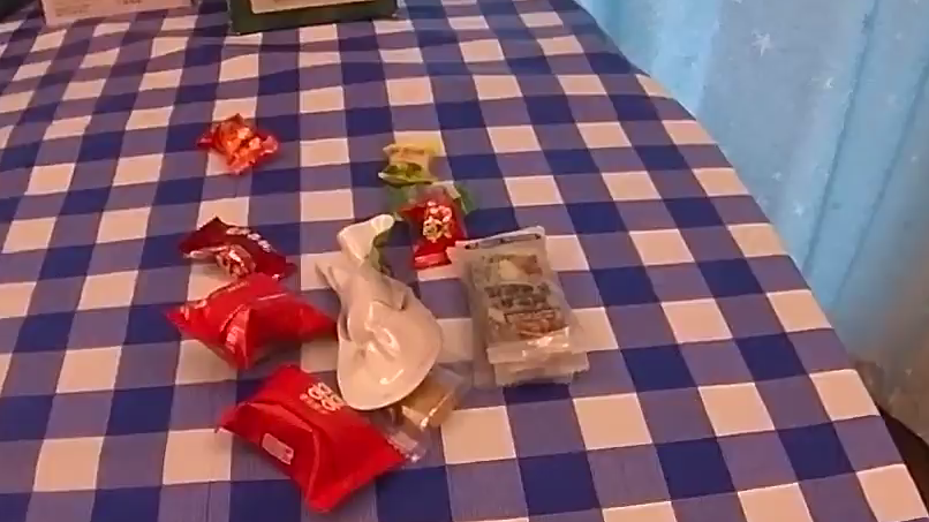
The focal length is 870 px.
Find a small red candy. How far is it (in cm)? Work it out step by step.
Location: (238, 249)
Endpoints: (191, 232), (292, 272)
Apparent span = √((292 − 191)² + (272 − 232)²) = 109 px
Real span ≈ 5.6 cm
Depth = focal length × real span ÷ apparent span = 870 × 5.6 ÷ 109 = 44.7 cm
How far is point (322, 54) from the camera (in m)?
0.574
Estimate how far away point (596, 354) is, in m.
0.370
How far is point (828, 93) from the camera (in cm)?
84.9
